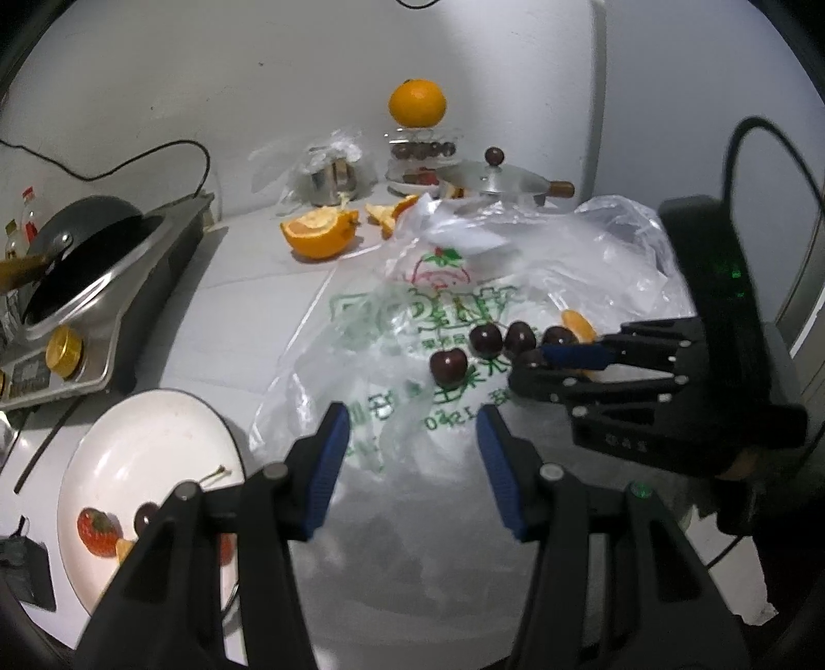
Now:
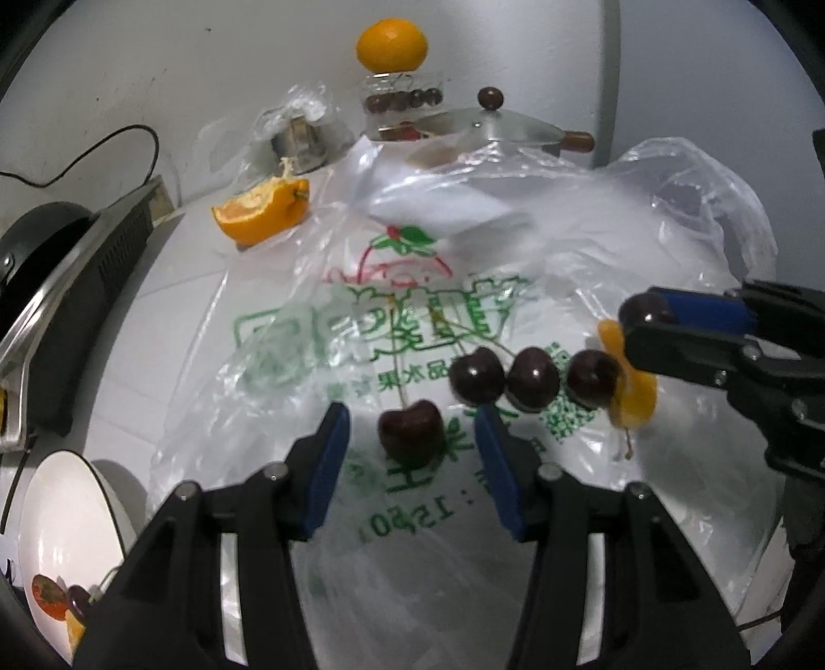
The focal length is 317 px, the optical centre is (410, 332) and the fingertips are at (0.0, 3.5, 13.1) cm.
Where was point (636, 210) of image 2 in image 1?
[589, 241]
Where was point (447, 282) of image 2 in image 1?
[466, 286]
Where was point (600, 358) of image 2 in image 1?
[563, 331]
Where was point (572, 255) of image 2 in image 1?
[546, 271]
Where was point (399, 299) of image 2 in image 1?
[432, 297]
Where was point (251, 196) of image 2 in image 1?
[306, 218]
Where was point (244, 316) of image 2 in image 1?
[339, 296]
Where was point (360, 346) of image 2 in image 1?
[410, 324]
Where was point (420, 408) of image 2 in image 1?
[455, 351]
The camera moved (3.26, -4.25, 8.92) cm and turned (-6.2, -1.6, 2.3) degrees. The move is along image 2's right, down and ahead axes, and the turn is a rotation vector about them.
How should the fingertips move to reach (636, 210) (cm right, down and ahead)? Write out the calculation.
In image 1: (589, 241)
Lens distortion: too large to triangulate
Depth ≈ 12.4 cm
Right of the camera ≈ 11.7 cm
Down from the camera ≈ -6.3 cm
From the fingertips = (right, down, depth) − fingertips = (11.7, -6.3, 12.4) − (0.0, 3.5, 13.1) = (11.7, -9.8, -0.7) cm
Between the fingers? no
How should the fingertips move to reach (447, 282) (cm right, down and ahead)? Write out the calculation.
In image 1: (466, 286)
Lens distortion: small
With the camera's turn undone = (466, 286) rotated by (6.2, 1.6, -2.3) degrees = (474, 247)
Parallax in y = 247 − 282 = -35 px
Pixels from centre = 247 − 332 = -85 px
Depth = (focal length × move down − pixels from centre × move ahead) / parallax = (317 × (-4.25) − (-85) × 8.92) / (-35) = (-1347.25 − (-758.2)) / (-35) = -589.05 / (-35) = 16.8 cm
Right of the camera = (x − centre x) × depth / focal length = (447 − 410) × 16.8 / 317 = 2.0 cm
Down from the camera = (y − centre y) × depth / focal length = (282 − 332) × 16.8 / 317 = -2.6 cm
From the fingertips = (right, down, depth) − fingertips = (2.0, -2.6, 16.8) − (0.0, 3.5, 13.1) = (2.0, -6.1, 3.7) cm
Between the fingers? no
